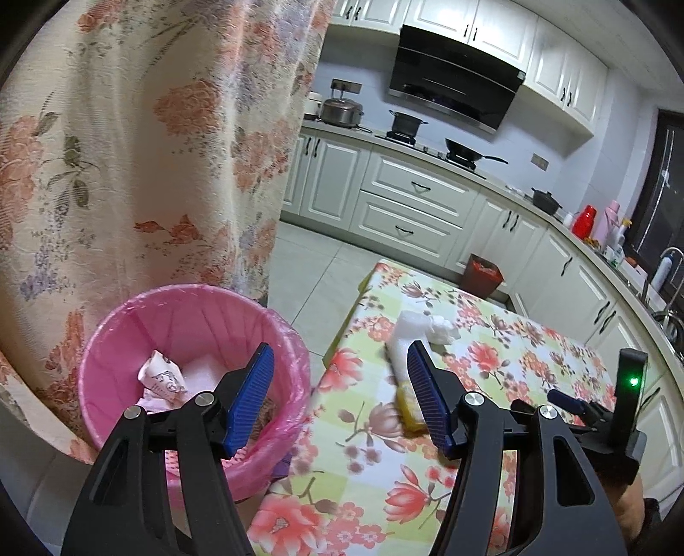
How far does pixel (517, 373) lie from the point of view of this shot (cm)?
Pixel (517, 373) sits about 40.0 centimeters away.
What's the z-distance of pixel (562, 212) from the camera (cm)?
It's roughly 147.5 centimeters from the lens.
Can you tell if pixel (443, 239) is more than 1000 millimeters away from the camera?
Yes.
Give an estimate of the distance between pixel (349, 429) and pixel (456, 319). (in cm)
That's roughly 32.3 centimeters.
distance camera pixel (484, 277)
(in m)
That's 1.533 meters.
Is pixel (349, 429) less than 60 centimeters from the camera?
Yes.
